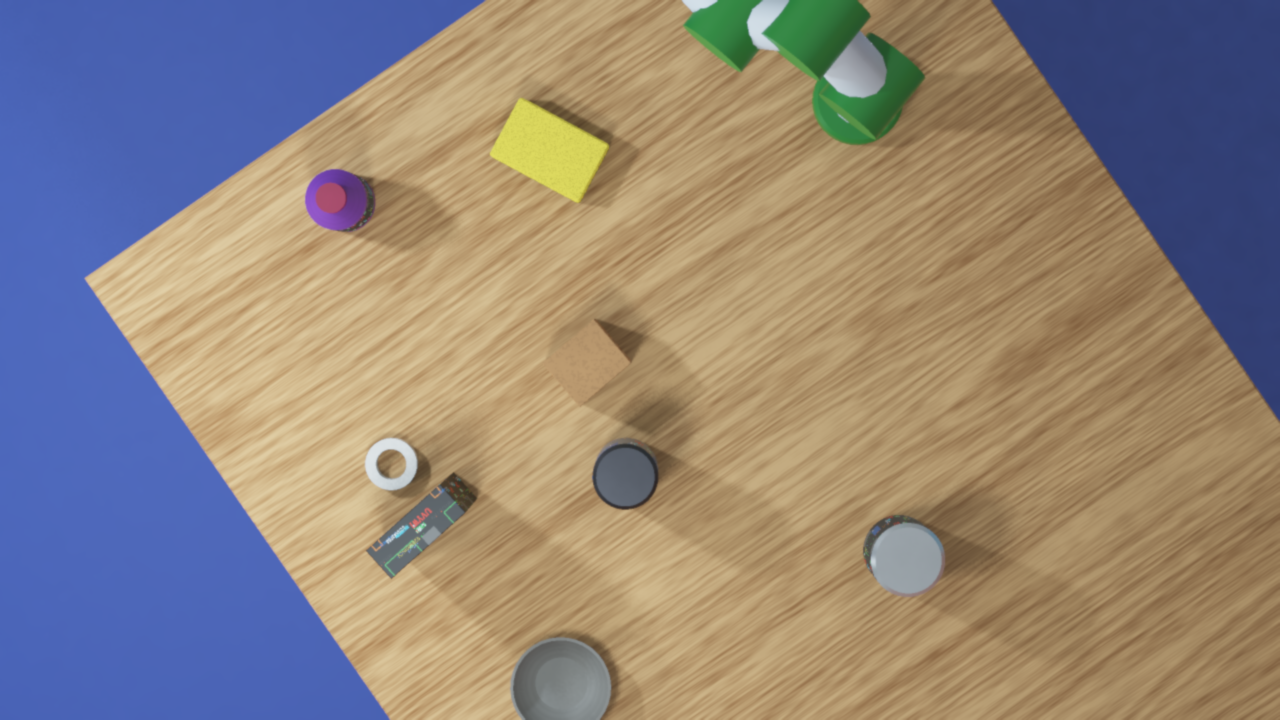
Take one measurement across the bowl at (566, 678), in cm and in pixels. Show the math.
True size ≈ 10.1 cm
Opposite edges: (511, 678), (609, 678)
Size in the image = 609 − 511 = 98 px
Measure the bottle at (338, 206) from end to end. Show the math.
True size ≈ 5.9 cm
Opposite edges: (333, 229), (347, 171)
Size in the image = √((347 − 333)² + (229 − 171)²) = 60 px
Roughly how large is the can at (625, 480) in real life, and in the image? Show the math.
True size ≈ 7.0 cm
Opposite edges: (625, 438), (625, 509)
Size in the image = 509 − 438 = 71 px
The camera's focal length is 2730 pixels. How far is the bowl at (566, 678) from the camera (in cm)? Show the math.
Distance from the camera = focal length × true size / size in the image = 2730 × 10.1 / 98 = 281.4 cm
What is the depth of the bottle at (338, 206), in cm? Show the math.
Distance from the camera = focal length × true size / size in the image = 2730 × 5.9 / 60 = 268.5 cm
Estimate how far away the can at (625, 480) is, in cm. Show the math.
Distance from the camera = focal length × true size / size in the image = 2730 × 7.0 / 71 = 269.2 cm
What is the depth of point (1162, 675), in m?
2.831
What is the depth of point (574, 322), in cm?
282.4
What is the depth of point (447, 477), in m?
2.741
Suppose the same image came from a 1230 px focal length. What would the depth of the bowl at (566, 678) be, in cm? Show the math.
Distance from the camera = focal length × true size / size in the image = 1230 × 10.1 / 98 = 126.8 cm
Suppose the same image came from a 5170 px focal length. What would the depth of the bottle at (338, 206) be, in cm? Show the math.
Distance from the camera = focal length × true size / size in the image = 5170 × 5.9 / 60 = 508.4 cm
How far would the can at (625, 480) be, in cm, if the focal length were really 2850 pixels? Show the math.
Distance from the camera = focal length × true size / size in the image = 2850 × 7.0 / 71 = 281.0 cm
